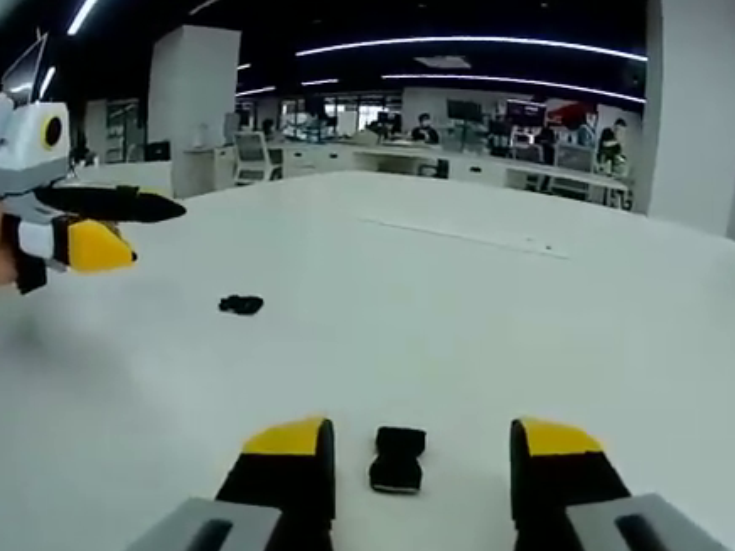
Measured from the camera, the spot at column 432, row 167 is 320 centimetres away.
The photo places the spot at column 472, row 415 at a depth of 16 centimetres.
As far as I can tell, the spot at column 213, row 282 is 30 centimetres from the camera.
From the viewpoint of this photo, the spot at column 150, row 243 is 41 centimetres away.
In camera coordinates, the spot at column 528, row 120 has a depth of 473 centimetres.
Along the camera's viewing axis, the spot at column 235, row 339 is 22 centimetres out.
The scene depth at the spot at column 130, row 216 is 25 centimetres.
The direct distance between the spot at column 432, row 167 and the spot at column 528, row 120 works out to 277 centimetres.
